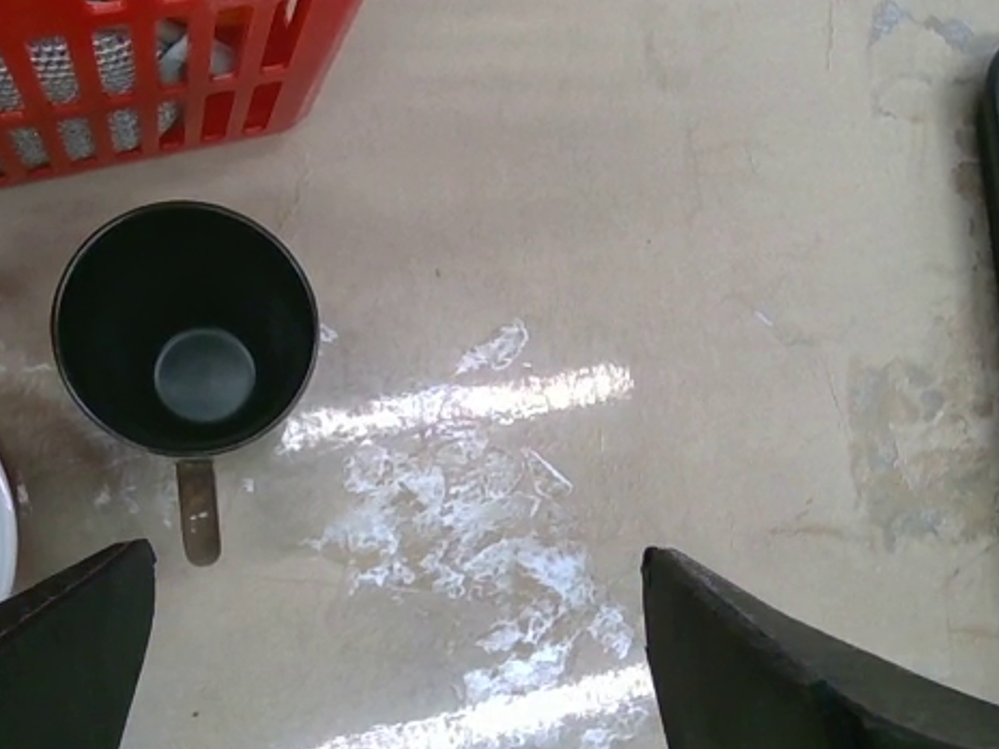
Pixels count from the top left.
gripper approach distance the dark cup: 0.135 m
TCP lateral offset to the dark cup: 0.076 m to the left
